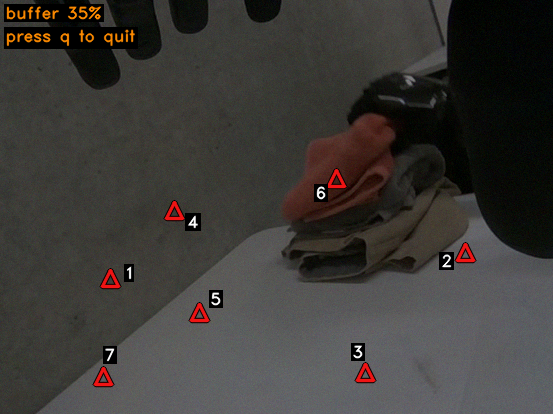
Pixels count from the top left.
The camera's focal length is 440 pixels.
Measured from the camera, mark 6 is 60.6 cm away.
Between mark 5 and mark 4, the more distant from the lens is mark 4.
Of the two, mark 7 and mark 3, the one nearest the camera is mark 3.
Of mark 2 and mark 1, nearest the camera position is mark 2.
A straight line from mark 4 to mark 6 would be 37.0 cm long.
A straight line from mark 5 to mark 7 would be 16.3 cm long.
